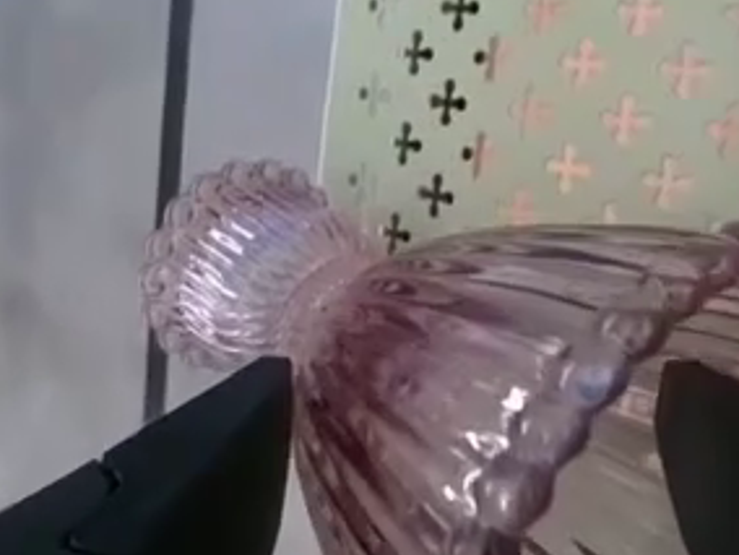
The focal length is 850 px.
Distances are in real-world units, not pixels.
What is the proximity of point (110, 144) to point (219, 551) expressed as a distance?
1831 mm

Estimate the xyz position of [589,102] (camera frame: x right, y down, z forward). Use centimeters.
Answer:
(3.4, -2.7, 13.0)

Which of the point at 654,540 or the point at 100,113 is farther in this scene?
the point at 100,113

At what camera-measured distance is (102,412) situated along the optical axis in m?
1.88

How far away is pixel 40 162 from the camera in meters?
1.97

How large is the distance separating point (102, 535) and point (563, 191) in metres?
0.09

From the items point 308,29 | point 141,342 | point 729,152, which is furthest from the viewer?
point 141,342

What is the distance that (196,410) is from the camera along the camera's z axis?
88 mm

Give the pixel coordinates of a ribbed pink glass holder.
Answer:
(464, 371)

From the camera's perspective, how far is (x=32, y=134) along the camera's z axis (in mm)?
1988

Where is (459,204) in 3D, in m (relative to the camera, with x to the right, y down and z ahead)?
(0.016, -0.013, 0.145)

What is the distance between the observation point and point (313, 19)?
1.42 meters

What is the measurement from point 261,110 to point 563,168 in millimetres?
1423

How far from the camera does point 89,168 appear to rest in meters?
1.85

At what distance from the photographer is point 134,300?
70.03 inches

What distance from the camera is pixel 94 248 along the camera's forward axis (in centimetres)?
185.5

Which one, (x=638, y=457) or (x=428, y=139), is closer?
(x=638, y=457)

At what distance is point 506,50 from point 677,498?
75 mm
